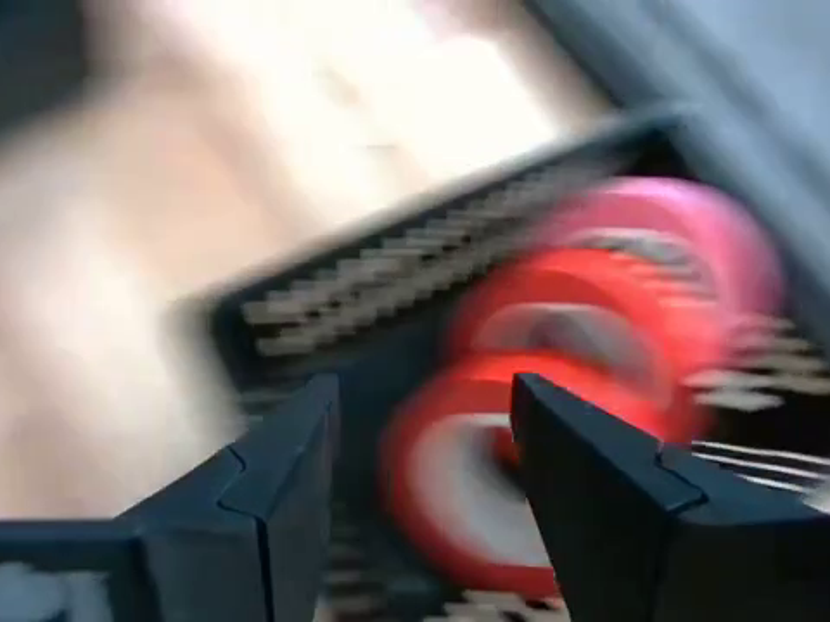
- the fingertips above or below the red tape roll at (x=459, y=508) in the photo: above
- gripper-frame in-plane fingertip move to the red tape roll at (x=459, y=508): 0.9 centimeters right, then 4.7 centimeters down
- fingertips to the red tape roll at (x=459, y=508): 5.4 centimeters
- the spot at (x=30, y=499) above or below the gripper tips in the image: below
